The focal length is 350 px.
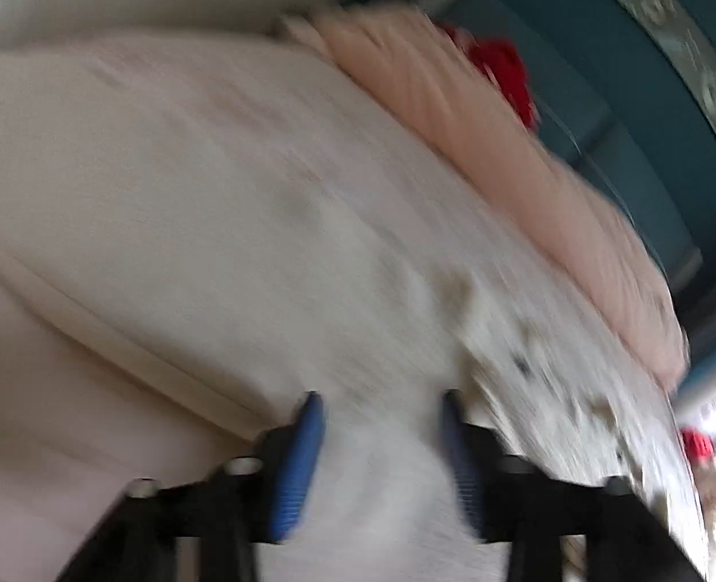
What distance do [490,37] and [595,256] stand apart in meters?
1.112

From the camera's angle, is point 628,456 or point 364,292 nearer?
point 364,292

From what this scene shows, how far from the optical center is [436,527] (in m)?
0.129

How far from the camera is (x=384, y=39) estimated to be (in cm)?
63.1

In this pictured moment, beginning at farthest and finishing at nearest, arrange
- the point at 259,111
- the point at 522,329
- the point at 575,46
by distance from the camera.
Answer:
the point at 575,46, the point at 522,329, the point at 259,111

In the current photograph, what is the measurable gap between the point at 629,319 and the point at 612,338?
0.281 m

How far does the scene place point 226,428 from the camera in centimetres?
10.9

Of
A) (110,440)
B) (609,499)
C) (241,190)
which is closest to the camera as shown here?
(609,499)

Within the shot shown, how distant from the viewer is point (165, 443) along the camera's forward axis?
9.3 centimetres

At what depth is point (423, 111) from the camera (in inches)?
25.72

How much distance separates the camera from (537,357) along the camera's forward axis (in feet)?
1.001

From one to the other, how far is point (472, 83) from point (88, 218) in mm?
772

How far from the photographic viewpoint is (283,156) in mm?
239

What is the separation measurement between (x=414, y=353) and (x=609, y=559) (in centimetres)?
15.6

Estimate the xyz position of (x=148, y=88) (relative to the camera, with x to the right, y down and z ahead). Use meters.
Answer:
(-0.152, -0.147, 0.192)

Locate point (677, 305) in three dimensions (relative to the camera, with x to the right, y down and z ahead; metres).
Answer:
(1.823, 0.048, 1.415)

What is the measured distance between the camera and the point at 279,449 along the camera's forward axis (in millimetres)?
82

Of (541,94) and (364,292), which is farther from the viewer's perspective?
(541,94)

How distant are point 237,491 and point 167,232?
0.393ft

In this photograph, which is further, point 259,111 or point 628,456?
point 628,456

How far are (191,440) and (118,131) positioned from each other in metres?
0.172

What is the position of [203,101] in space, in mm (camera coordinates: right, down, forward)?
(-117, -143, 223)

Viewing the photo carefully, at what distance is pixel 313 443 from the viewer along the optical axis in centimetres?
9.4
